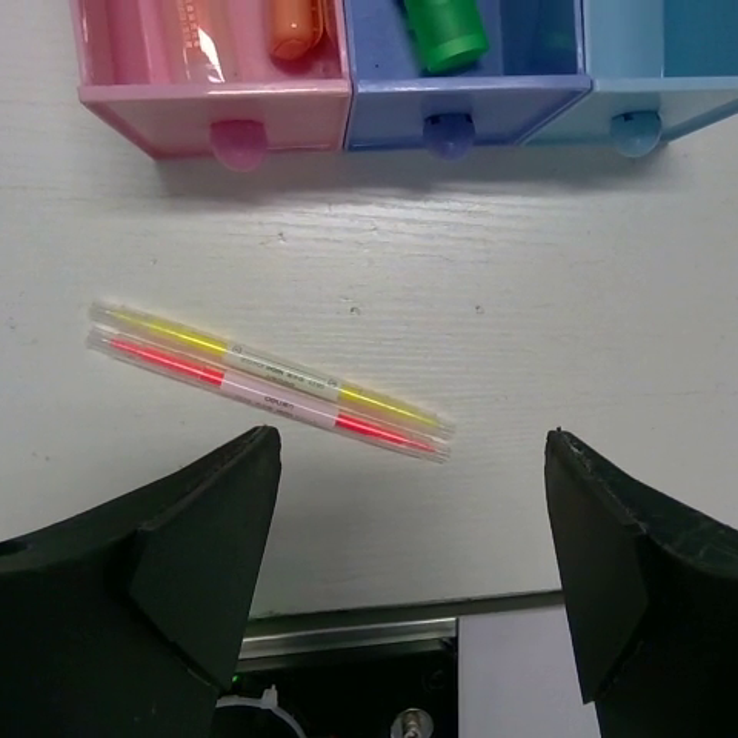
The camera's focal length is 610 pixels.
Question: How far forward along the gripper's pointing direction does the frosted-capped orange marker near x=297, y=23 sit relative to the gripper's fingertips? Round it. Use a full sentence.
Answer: Counting only the direction the gripper points, the frosted-capped orange marker near x=297, y=23 is ahead of the jaw tips by 6 in.

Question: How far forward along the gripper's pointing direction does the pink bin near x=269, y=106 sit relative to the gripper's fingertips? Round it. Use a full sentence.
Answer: Counting only the direction the gripper points, the pink bin near x=269, y=106 is ahead of the jaw tips by 4 in.

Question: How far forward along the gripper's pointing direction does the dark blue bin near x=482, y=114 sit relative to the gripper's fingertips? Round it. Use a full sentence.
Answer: Counting only the direction the gripper points, the dark blue bin near x=482, y=114 is ahead of the jaw tips by 5 in.

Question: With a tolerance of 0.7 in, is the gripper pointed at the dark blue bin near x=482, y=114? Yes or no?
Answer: No.

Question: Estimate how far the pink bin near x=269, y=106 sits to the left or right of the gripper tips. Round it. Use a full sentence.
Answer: The lateral offset of the pink bin near x=269, y=106 from the gripper fingertips is 2 in left.

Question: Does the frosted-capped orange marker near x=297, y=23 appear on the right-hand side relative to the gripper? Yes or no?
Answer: No.

